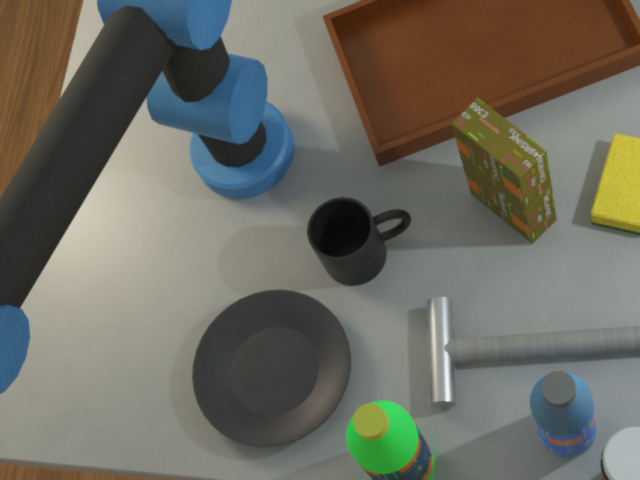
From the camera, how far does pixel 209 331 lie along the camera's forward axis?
53.29 inches

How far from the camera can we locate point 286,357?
1.337 meters

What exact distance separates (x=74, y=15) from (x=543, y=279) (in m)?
1.473

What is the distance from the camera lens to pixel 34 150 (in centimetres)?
116.3

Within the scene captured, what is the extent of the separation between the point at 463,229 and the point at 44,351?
0.482 metres

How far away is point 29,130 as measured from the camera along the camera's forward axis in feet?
7.939

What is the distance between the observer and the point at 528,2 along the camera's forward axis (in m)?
1.439

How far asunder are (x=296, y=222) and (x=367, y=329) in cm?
15.2

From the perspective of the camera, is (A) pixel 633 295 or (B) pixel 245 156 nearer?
(A) pixel 633 295

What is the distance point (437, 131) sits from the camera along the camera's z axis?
1.374m

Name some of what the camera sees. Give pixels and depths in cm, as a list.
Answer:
- plate [271,368]: 133.6 cm
- bottle [388,443]: 113.0 cm

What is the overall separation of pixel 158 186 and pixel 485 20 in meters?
0.419

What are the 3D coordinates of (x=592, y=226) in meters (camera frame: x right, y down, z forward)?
(0.284, -0.014, 1.320)

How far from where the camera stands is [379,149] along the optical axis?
1.378 m

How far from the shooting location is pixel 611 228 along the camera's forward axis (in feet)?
4.306

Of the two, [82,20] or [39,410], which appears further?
[82,20]

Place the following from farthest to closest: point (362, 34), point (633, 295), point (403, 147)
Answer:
point (362, 34)
point (403, 147)
point (633, 295)

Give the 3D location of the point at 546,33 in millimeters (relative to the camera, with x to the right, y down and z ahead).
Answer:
(253, -231, 1418)
